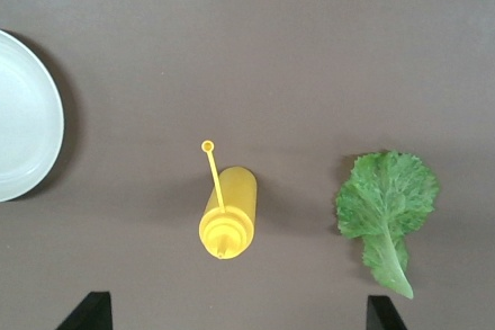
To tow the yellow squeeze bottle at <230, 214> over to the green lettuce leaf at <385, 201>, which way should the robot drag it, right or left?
right
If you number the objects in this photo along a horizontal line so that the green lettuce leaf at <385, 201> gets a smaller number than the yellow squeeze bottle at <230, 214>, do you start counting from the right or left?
right
